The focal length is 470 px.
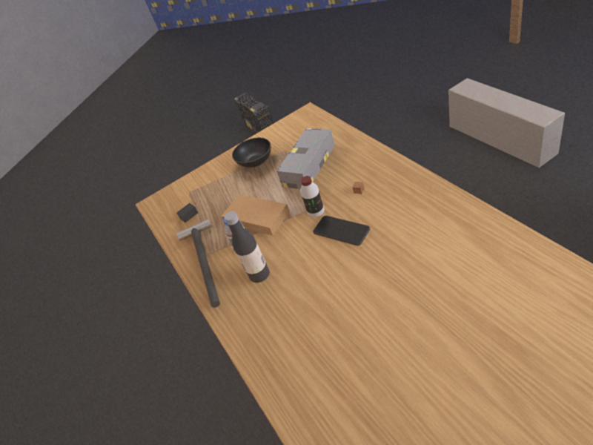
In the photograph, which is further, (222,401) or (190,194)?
(222,401)

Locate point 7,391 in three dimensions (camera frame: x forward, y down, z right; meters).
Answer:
(2.143, 0.773, -1.328)

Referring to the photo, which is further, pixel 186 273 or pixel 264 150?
pixel 264 150

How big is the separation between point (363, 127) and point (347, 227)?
5.535 ft

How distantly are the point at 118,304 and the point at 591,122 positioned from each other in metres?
2.581

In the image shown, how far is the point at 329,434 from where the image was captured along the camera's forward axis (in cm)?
94.2

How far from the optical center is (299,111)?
184.0 centimetres

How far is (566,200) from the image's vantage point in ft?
6.856

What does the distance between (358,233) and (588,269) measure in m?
0.548

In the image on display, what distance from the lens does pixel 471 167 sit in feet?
7.839

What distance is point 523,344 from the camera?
3.179 ft

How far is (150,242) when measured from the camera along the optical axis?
2624 mm

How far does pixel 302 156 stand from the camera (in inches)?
59.29

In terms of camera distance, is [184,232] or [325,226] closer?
[325,226]

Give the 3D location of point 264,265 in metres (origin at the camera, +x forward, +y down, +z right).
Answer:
(1.257, 0.117, -0.085)

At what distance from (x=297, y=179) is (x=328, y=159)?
164 mm

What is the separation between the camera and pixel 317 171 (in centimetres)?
153.3
